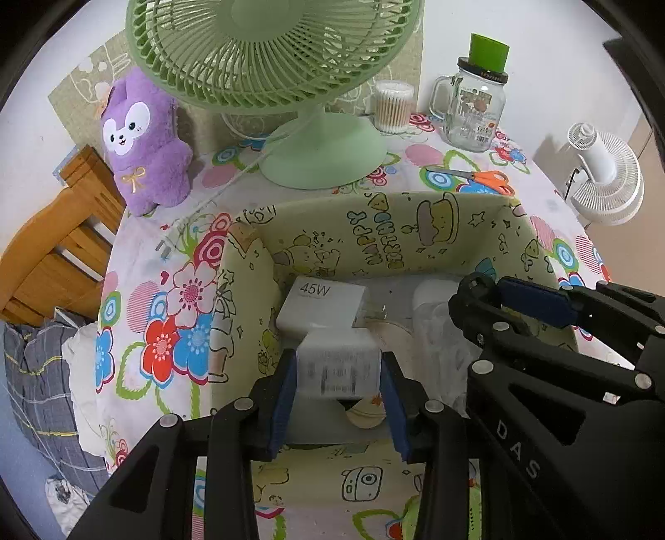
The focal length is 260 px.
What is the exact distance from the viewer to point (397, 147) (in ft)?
1.02

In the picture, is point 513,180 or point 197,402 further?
point 513,180

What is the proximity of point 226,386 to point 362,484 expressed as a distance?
7.5 cm

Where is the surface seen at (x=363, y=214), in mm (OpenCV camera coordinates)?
(17, -46, 149)

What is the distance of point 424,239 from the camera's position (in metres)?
0.17

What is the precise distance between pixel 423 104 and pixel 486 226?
352 mm

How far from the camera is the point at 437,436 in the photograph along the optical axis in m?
0.06

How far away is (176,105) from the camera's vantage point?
219mm

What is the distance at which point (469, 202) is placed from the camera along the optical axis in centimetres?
14.3

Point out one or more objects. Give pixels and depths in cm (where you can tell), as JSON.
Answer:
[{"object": "purple plush toy", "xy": [144, 141], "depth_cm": 21.0}, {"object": "green desk fan", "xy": [316, 137], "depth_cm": 27.8}, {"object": "open yellow cartoon-print box", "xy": [399, 220], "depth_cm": 15.6}, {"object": "white charger", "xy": [338, 364], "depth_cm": 10.7}, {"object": "cotton swab tub", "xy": [393, 106], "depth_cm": 28.7}, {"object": "green lid", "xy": [489, 53]}]

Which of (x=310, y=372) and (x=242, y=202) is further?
(x=242, y=202)

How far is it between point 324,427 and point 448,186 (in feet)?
0.96

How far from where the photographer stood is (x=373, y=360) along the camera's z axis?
0.359 feet

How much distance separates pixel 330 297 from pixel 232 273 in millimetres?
73

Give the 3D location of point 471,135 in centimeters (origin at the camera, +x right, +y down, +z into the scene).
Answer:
(19.5, -22.4, 28.0)

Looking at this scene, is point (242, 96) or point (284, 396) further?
point (242, 96)

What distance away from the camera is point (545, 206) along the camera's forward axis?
0.26m

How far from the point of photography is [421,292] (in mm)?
190
